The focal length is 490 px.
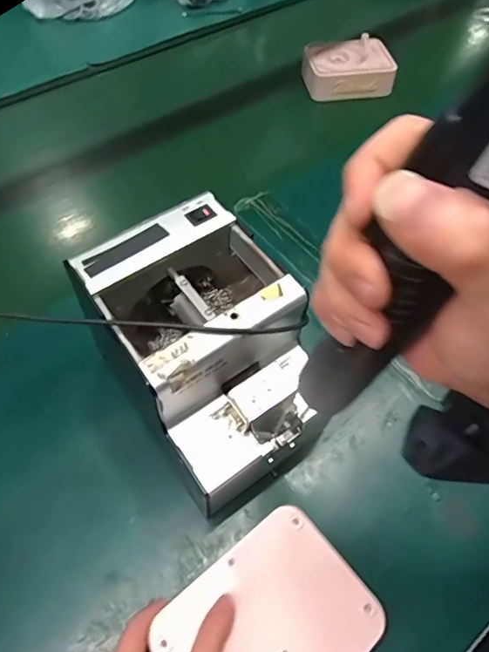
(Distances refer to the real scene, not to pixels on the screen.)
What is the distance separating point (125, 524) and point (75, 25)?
85.8 cm

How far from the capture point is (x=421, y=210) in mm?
137

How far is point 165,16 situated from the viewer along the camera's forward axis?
882 millimetres

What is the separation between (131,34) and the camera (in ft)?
2.862

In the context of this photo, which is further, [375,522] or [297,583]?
[375,522]

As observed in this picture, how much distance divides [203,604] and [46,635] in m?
0.135

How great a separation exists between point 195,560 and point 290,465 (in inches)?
4.13

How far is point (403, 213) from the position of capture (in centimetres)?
13.8

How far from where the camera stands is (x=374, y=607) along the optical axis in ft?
1.070

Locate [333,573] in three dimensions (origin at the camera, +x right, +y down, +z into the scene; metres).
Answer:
(0.059, 0.164, 0.335)

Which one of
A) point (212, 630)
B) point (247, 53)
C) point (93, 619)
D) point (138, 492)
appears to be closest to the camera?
point (212, 630)

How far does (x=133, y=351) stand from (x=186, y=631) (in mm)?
174

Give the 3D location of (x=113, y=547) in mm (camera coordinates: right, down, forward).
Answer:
(-102, 172, 386)

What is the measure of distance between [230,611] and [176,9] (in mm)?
972

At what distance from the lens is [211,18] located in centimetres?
86.7

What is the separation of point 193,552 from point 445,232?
1.086 ft

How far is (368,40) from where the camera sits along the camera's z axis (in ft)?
2.396

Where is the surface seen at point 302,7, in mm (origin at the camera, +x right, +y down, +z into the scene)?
(125, -682, 1008)

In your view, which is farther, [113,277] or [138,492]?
[138,492]

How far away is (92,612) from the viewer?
14.35 inches

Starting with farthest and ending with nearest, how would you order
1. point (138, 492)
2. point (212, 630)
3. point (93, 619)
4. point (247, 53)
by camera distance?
point (247, 53) > point (138, 492) > point (93, 619) > point (212, 630)

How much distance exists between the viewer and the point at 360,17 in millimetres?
1055

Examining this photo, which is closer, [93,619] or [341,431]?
[93,619]
